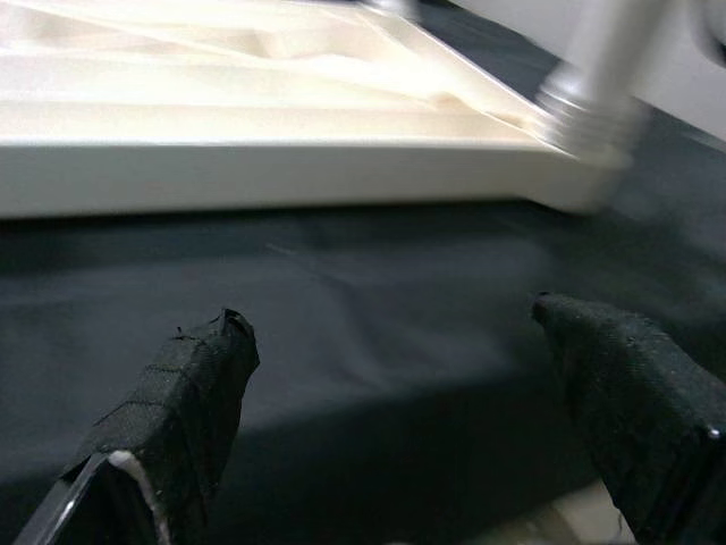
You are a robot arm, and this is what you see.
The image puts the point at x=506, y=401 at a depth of 7.2 in.
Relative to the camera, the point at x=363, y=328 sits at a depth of 7.2 in.
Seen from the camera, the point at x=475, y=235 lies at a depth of 10.0 in.
